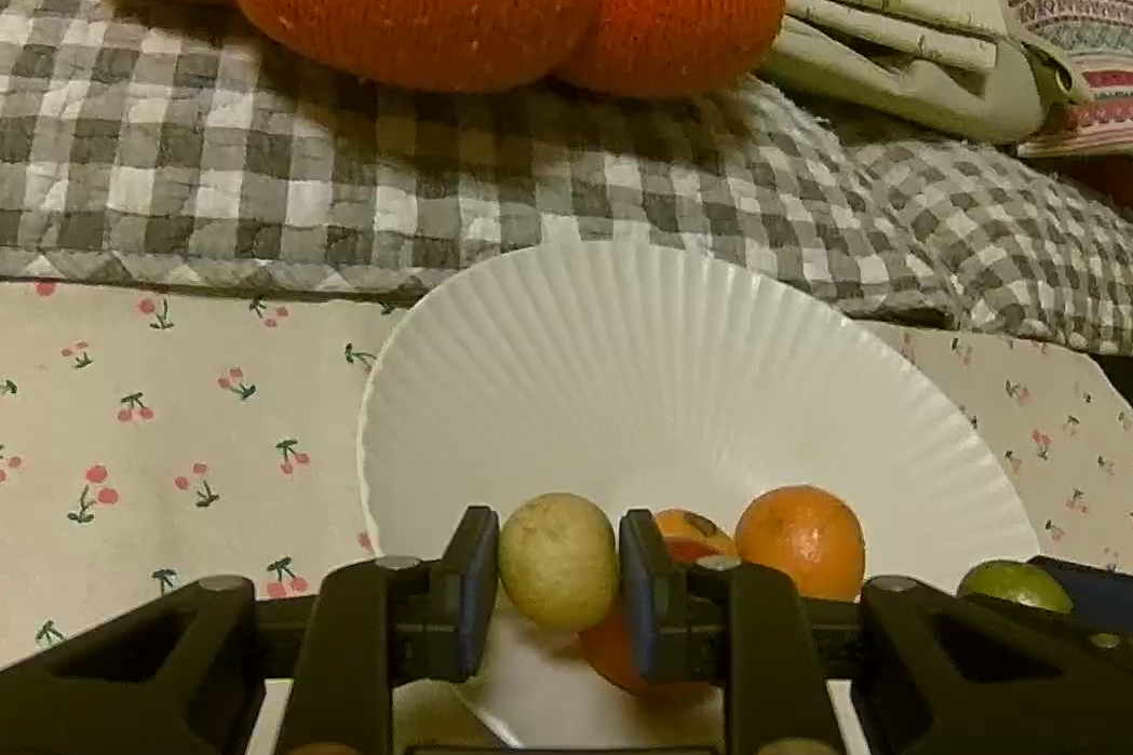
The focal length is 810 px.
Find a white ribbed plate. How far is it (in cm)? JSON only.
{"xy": [615, 375], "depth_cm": 26.4}
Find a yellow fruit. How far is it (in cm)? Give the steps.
Position in the image: (555, 545)
Edge pixels: (558, 494), (558, 629)
Apparent size = 629 − 494 = 135 px
Physical size ≈ 2.5 cm
Distance = focal length × physical size ÷ apparent size = 810 × 2.5 ÷ 135 = 15.0 cm
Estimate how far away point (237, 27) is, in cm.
28.4
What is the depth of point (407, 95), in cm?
29.9
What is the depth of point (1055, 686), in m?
0.062
